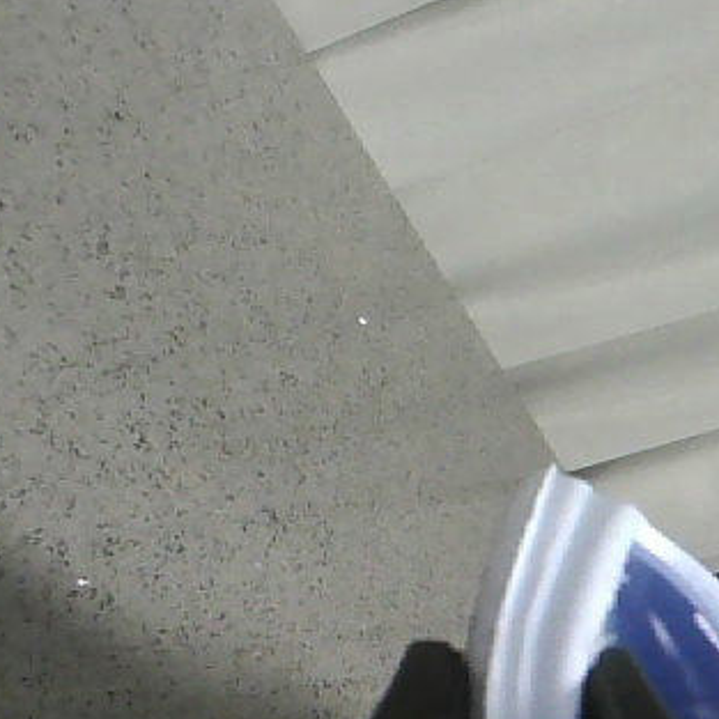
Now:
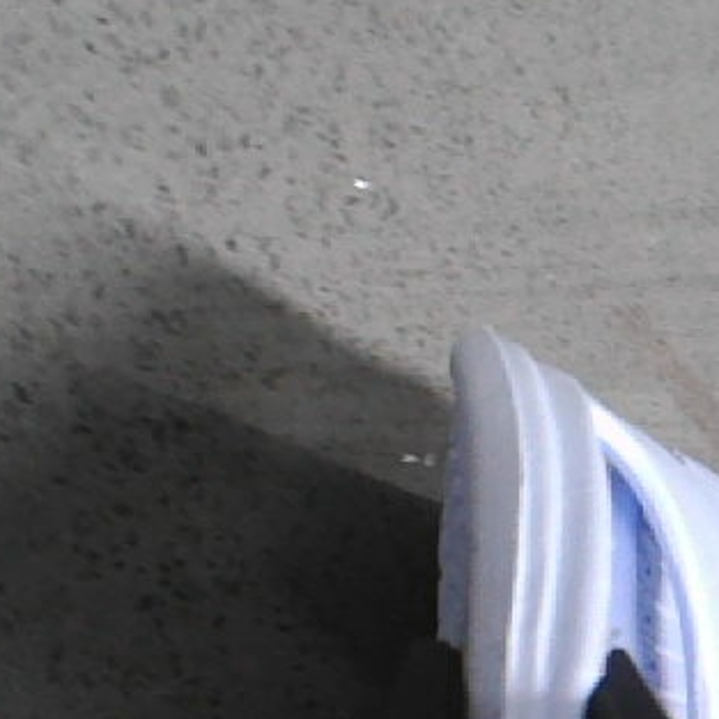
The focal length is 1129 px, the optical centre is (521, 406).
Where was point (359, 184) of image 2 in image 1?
[81, 582]
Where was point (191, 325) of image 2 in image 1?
out of view
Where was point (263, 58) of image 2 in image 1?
[6, 497]
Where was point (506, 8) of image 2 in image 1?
[218, 455]
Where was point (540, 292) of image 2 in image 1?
[248, 666]
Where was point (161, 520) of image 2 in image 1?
out of view
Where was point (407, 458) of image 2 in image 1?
out of view
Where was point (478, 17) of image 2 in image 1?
[192, 462]
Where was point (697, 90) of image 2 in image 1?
[404, 508]
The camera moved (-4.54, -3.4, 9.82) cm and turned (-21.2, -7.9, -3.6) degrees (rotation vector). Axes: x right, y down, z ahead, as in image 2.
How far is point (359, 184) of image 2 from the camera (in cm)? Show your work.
Match in image 1: (81, 582)
Lens distortion: small
Without the rotation = (81, 582) rotated by (21.2, 7.9, 3.6) degrees = (252, 137)
Shift in x = 252 − 359 = -107 px
Pixels from centre = 252 − 521 = -269 px
Depth = (focal length × move right − pixels from centre × move ahead) ÷ shift = (1129 × (-4.54) − (-269) × 9.82) ÷ (-107) = (-5125.66 − (-2641.58)) ÷ (-107) = -2484.08 ÷ (-107) = 23.2 cm
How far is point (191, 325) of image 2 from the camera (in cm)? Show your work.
Match in image 1: out of view, so can't triangulate
Depth ≈ 19.8 cm
